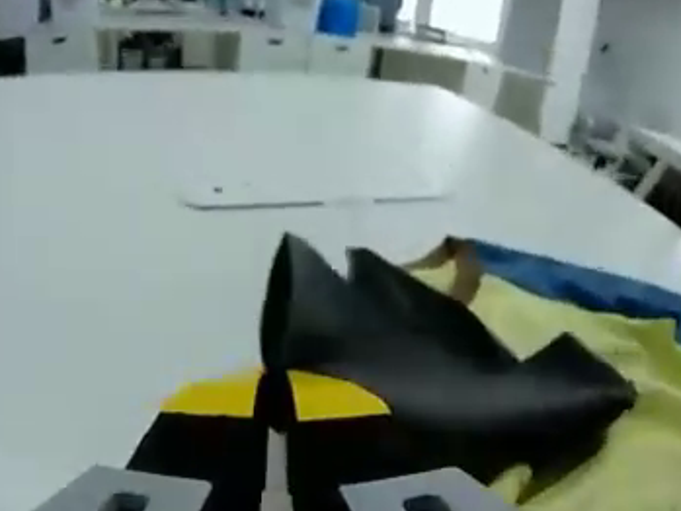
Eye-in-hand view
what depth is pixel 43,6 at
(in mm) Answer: 1426 millimetres
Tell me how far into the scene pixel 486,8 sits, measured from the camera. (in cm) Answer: 434.2 centimetres
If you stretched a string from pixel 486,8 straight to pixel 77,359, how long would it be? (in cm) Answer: 557.4 centimetres
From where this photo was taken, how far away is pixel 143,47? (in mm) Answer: 3842 millimetres
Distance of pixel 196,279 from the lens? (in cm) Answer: 26.5 centimetres
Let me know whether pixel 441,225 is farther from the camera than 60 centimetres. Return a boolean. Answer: false
